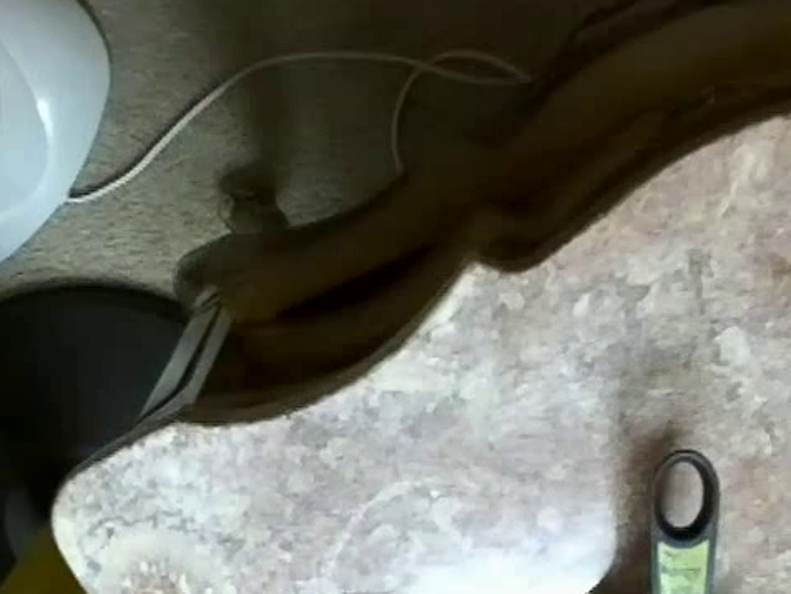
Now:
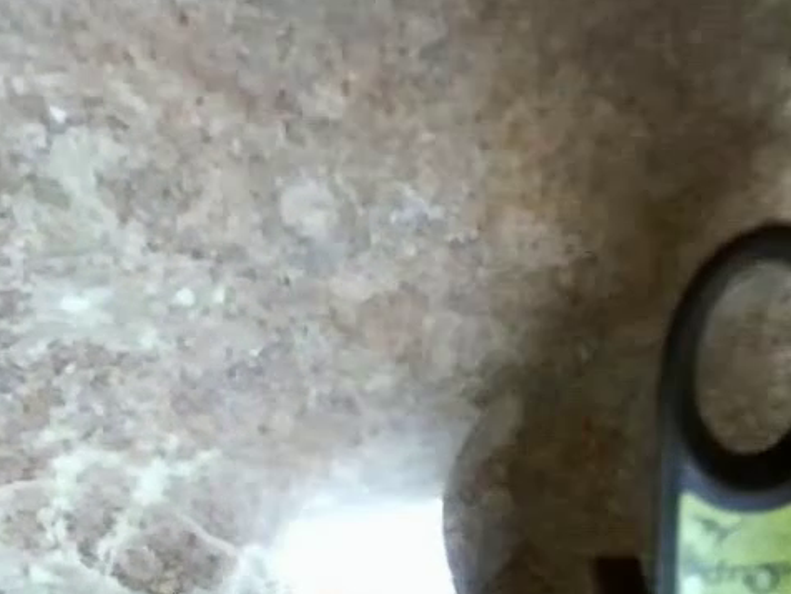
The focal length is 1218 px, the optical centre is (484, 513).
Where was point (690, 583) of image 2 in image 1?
moved
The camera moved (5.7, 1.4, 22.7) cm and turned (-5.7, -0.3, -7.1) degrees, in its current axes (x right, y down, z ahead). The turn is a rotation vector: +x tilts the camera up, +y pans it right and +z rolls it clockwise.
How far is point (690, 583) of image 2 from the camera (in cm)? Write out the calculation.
In image 1: it moved, so can't triangulate
Depth: about 14.7 cm
